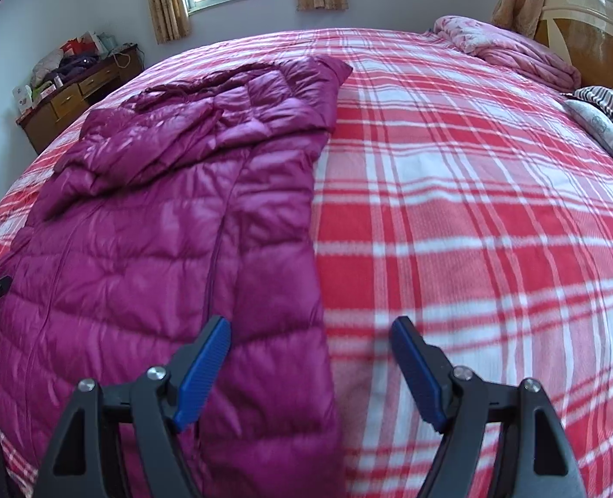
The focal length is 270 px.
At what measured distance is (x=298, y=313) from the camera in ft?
0.353

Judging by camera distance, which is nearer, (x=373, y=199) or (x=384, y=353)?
(x=384, y=353)

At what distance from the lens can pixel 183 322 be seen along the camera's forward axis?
112 millimetres

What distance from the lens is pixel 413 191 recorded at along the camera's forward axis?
0.160 meters

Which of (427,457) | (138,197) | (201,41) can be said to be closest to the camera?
(427,457)

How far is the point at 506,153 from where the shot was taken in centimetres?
18.6

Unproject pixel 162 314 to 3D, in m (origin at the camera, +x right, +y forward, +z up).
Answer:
(-0.071, 0.114, -0.032)

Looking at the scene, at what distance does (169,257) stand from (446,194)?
0.175m

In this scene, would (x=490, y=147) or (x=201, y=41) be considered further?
(x=201, y=41)

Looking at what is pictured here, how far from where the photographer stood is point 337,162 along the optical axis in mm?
185

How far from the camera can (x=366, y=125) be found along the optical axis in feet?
0.727

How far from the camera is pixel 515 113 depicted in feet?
0.848

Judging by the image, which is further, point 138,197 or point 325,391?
point 138,197

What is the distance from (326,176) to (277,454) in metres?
0.163

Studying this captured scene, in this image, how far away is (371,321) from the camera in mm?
113

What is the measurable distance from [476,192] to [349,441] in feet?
0.556

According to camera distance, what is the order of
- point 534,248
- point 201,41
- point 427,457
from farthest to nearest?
point 201,41 > point 534,248 > point 427,457

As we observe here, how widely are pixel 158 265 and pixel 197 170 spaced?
8.0 cm

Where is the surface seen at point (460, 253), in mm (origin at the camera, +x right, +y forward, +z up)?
(83, 126, -2)

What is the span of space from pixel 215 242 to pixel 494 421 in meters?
0.148

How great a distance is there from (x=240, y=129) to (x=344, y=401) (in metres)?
0.196

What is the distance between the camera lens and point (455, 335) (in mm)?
102

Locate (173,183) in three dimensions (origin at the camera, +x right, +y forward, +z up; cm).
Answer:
(-9.7, 17.2, 4.8)
